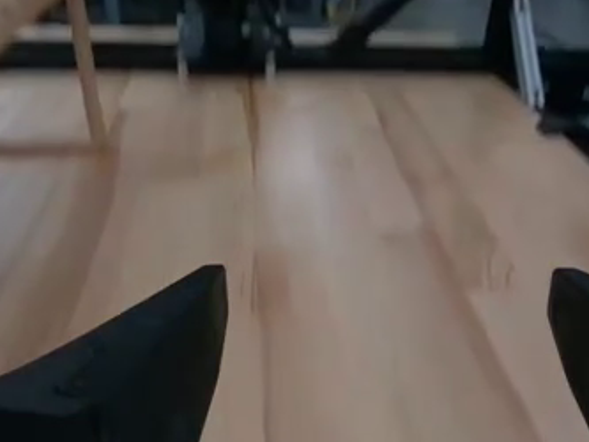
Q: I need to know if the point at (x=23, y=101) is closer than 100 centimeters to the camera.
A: Yes
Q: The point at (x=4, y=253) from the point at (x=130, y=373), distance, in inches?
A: 15.1 inches
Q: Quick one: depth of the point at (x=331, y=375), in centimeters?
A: 32.3 centimeters
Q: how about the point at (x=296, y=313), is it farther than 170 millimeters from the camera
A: Yes
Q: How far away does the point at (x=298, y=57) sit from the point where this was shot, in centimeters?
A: 74.5 centimeters
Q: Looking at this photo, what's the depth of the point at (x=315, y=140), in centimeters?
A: 57.0 centimeters
